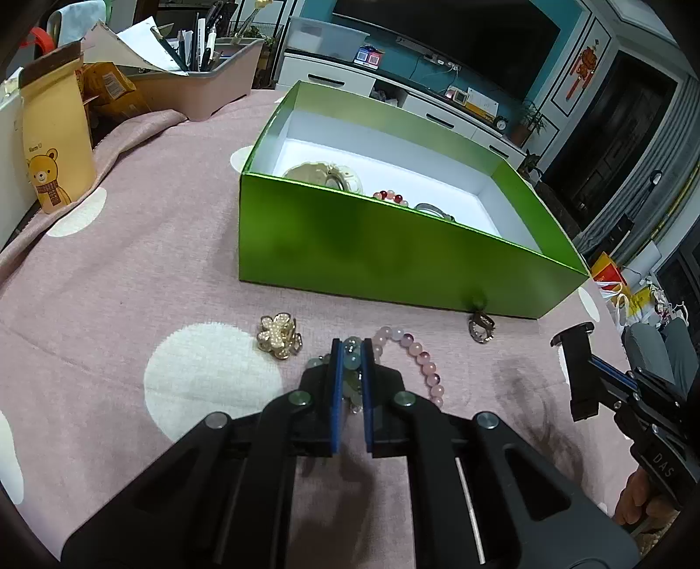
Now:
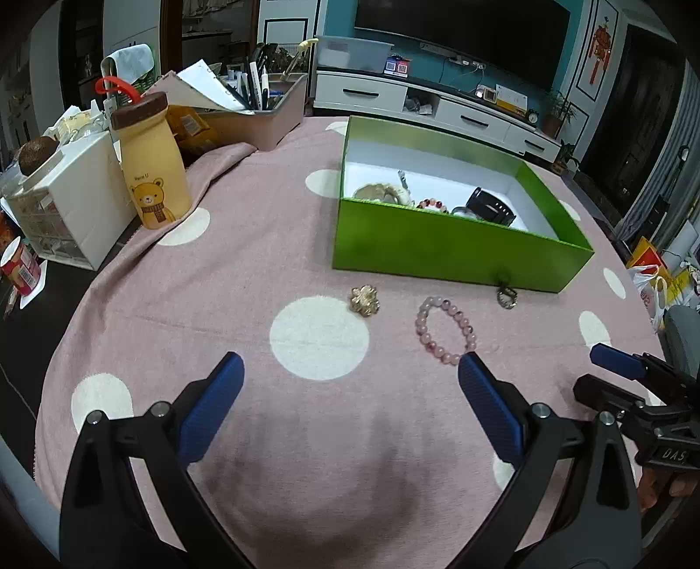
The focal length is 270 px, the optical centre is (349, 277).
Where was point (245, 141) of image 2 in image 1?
[173, 108]
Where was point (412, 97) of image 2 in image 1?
[378, 90]
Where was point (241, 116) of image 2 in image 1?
[173, 78]
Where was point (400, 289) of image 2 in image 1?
[336, 317]
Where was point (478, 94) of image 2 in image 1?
[448, 95]
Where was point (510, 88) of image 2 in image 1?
[482, 93]
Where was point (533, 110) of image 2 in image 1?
[502, 117]
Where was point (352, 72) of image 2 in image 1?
[321, 58]
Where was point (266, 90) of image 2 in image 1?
[209, 50]
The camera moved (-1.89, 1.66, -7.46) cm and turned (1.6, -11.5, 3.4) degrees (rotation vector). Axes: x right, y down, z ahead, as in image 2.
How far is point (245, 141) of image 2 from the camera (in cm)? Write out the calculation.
Match in image 1: (173, 108)
Lens distortion: too large to triangulate
Estimated depth ~ 35.2 cm
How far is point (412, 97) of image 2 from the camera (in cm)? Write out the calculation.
Match in image 1: (378, 90)
Lens distortion: too large to triangulate
Estimated depth ~ 156.6 cm
